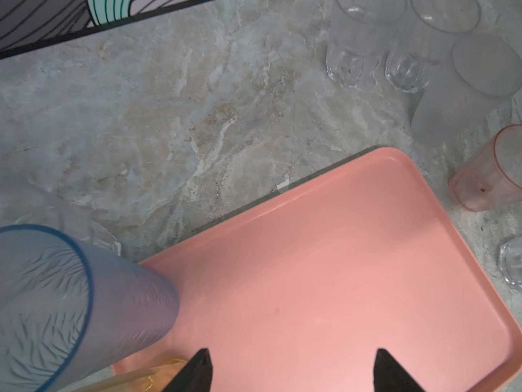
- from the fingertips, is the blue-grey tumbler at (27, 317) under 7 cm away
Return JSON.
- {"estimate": false}
